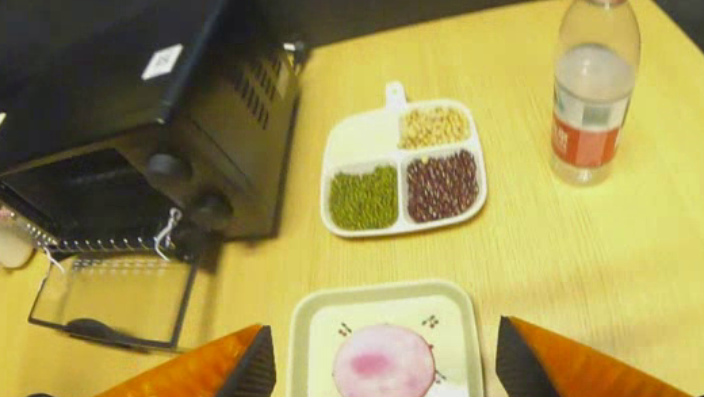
How much distance lies between the white divided tray at x=366, y=149 and the bottle at x=600, y=27, point to point in cm? Tell me briefly. Answer: They're about 26.9 cm apart.
Edge to edge, how wide is the white divided tray at x=366, y=149 in cm? Tell me briefly. Answer: It measures about 15.8 cm.
I want to know how far the bottle at x=600, y=27 is from the camera. (Unit: cm) Tell me briefly. Answer: Approximately 23.7 cm.
